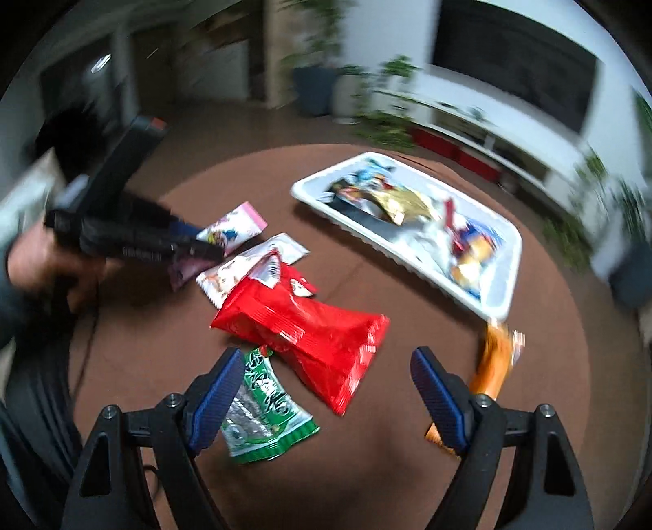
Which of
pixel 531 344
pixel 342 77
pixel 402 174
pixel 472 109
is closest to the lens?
pixel 531 344

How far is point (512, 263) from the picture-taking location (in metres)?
0.238

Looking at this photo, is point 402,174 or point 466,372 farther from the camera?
point 402,174

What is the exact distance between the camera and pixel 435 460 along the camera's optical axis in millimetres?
137

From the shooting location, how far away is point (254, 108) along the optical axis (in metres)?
2.385

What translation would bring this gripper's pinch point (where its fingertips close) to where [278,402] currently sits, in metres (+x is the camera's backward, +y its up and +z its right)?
(-0.027, -0.046, -0.035)

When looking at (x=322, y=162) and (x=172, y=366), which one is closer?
(x=172, y=366)

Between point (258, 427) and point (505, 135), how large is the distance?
199.7cm

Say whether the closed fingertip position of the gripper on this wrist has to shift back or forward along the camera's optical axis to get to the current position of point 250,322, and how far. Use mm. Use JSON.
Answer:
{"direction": "forward", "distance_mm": 41}

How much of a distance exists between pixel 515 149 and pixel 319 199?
6.290 feet

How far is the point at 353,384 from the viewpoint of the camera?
0.166 m

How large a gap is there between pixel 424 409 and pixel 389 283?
0.121 m

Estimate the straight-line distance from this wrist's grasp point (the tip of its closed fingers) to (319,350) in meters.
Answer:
0.040

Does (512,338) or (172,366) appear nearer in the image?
(172,366)

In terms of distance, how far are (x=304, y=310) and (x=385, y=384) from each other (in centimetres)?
8.3

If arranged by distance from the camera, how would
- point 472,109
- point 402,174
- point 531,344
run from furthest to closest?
point 472,109, point 402,174, point 531,344

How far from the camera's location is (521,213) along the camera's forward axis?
1.280m

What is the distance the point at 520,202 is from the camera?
4.504 ft

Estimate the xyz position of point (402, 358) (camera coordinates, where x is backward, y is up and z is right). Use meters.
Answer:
(-0.190, -0.061, 0.060)

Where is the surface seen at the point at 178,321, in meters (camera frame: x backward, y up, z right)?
(-0.196, -0.035, -0.135)

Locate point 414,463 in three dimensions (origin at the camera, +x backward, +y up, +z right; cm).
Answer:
(-13.7, -13.0, 6.2)

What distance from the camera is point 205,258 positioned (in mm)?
218

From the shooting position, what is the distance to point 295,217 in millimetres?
290

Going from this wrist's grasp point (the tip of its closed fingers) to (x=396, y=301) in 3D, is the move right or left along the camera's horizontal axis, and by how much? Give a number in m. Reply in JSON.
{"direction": "right", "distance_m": 0.062}

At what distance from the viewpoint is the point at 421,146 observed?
171.7 cm

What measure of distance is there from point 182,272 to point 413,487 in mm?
269

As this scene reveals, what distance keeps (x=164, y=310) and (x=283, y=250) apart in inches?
5.35
